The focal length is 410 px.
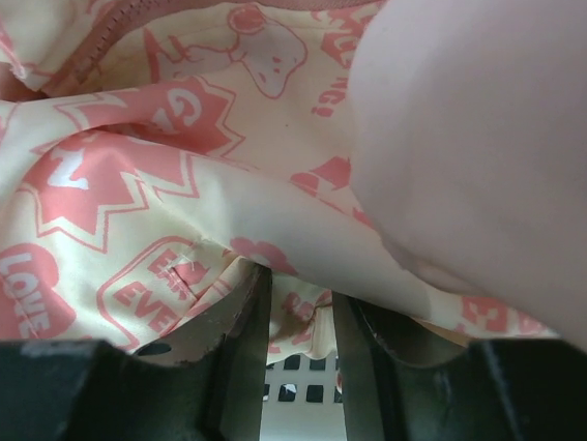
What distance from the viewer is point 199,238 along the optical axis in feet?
0.38

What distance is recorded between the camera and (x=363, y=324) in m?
0.09

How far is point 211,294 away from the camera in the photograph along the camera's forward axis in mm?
120

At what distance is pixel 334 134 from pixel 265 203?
3.8 cm

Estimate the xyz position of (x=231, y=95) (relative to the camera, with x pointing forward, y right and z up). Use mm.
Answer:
(123, -19, 38)

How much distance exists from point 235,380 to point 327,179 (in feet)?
0.21

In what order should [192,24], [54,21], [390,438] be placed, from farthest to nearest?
[192,24] > [54,21] > [390,438]

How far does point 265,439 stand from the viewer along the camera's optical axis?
0.14m

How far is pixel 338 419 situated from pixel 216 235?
0.09 meters

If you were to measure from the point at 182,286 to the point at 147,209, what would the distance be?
2.5 cm

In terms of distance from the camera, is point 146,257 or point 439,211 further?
point 146,257

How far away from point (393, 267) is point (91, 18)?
108mm

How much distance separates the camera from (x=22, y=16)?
0.10 metres

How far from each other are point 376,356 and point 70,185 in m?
0.09

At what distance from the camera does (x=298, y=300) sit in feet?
0.44

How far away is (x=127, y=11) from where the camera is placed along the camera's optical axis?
121 mm

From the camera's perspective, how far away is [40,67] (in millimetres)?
110

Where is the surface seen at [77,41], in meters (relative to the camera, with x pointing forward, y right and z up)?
(0.115, -0.062, 0.051)

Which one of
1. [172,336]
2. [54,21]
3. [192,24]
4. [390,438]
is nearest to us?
[390,438]

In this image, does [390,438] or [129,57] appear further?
[129,57]

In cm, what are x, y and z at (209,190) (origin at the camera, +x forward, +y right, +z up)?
(10.4, -2.1, 0.8)

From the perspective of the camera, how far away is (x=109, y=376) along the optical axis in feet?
0.12

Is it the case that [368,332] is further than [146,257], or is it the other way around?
[146,257]
